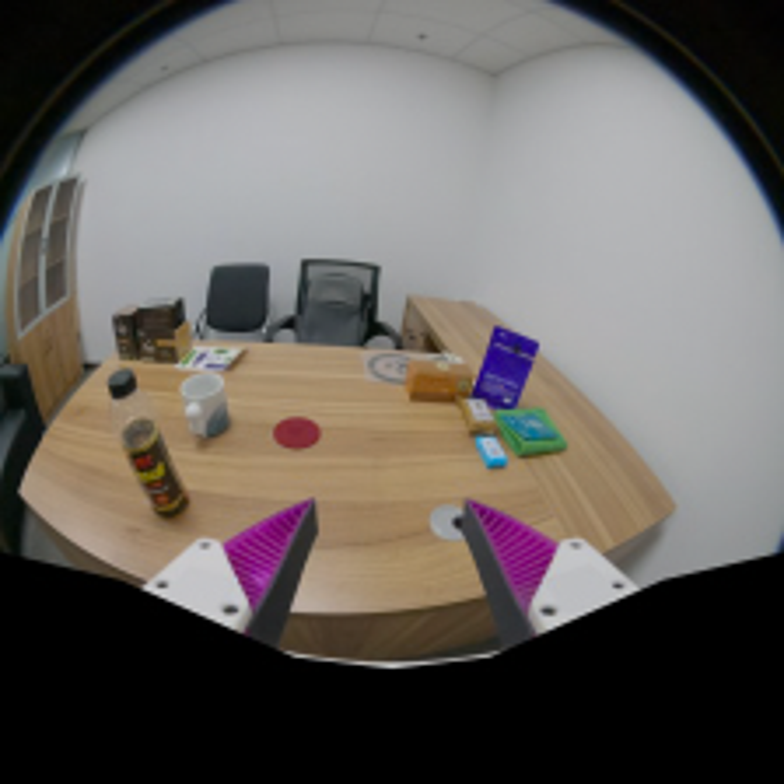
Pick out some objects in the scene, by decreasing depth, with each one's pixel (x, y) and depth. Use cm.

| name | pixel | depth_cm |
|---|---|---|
| black office chair | [236, 295] | 150.0 |
| black office chair | [337, 302] | 140.9 |
| purple pouch | [505, 369] | 72.0 |
| small brown box | [428, 379] | 69.6 |
| green packet | [512, 425] | 64.2 |
| small brown box | [155, 344] | 64.1 |
| small brown box | [477, 418] | 63.9 |
| dark brown box | [169, 313] | 61.3 |
| small blue box | [488, 449] | 57.7 |
| red round coaster | [299, 432] | 55.9 |
| white mug | [204, 393] | 52.6 |

